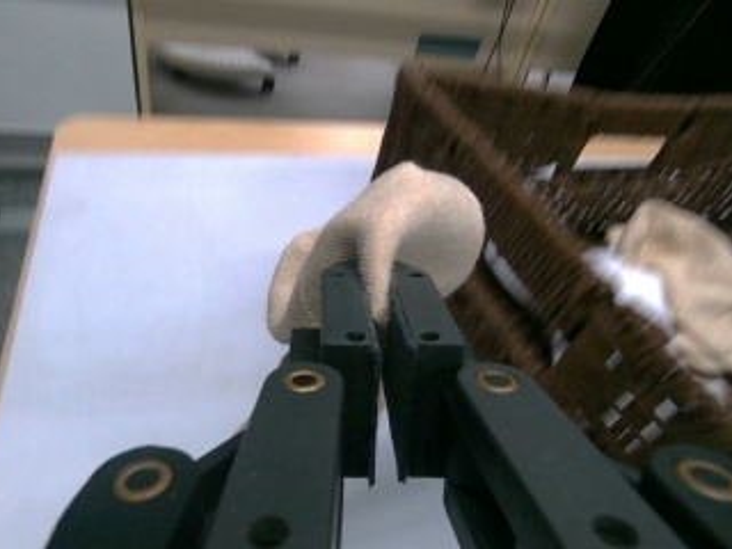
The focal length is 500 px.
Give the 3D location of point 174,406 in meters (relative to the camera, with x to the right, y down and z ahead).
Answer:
(-0.093, 0.064, 0.232)

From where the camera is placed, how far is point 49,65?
120.2cm

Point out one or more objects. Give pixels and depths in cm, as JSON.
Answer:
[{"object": "beige sock", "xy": [385, 234], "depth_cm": 10.7}]

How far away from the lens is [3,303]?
38.82 inches

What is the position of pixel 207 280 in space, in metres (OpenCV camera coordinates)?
(-0.097, 0.003, 0.295)

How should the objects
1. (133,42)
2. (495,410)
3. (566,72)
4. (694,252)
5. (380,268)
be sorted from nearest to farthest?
(495,410), (380,268), (694,252), (133,42), (566,72)

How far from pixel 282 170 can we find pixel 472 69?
1442mm

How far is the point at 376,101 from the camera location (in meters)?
2.057

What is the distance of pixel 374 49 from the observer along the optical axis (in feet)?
4.908

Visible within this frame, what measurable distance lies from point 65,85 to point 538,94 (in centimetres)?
136.3

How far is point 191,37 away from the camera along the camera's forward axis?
4.279ft

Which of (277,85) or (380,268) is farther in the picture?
(277,85)

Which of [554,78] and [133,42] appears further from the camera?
[554,78]

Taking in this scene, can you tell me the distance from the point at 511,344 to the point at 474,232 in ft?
0.266

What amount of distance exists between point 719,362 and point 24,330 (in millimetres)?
395

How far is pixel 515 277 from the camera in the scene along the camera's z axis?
197mm

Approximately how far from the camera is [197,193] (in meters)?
0.355

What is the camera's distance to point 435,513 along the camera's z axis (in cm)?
22.7
